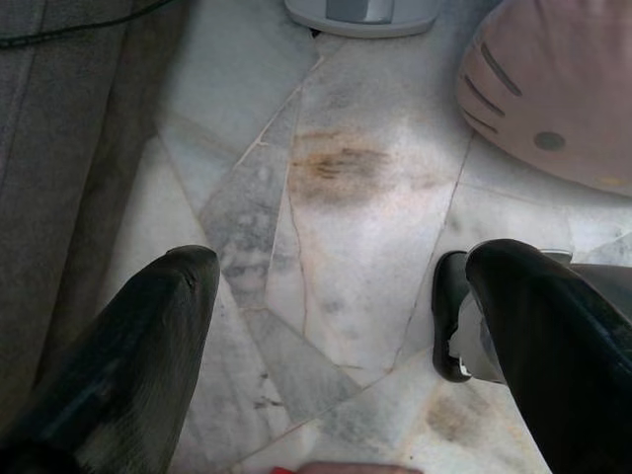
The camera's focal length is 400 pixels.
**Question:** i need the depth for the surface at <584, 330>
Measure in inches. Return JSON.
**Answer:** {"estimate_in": 2.5}

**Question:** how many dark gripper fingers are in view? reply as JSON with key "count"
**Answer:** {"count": 2}

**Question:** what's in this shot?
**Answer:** Two dark gripper fingers reach over a pale, stained marble floor, with a pink rounded object at the top right, part of a white object at the top and a black and white item by the right finger.

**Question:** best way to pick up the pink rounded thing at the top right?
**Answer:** Gently, with a wide grip

